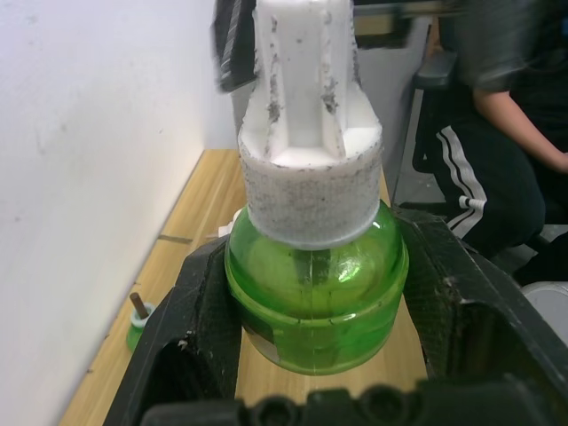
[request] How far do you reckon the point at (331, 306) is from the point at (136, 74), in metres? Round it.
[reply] ~0.40 metres
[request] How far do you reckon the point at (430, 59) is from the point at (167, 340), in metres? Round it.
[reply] ~0.91 metres
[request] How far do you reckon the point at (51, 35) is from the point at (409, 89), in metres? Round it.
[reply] ~0.80 metres
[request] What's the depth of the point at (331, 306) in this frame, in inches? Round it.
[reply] ~3 inches
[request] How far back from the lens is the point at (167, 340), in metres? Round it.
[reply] ~0.06 metres
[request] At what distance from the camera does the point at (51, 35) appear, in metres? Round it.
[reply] ~0.27 metres
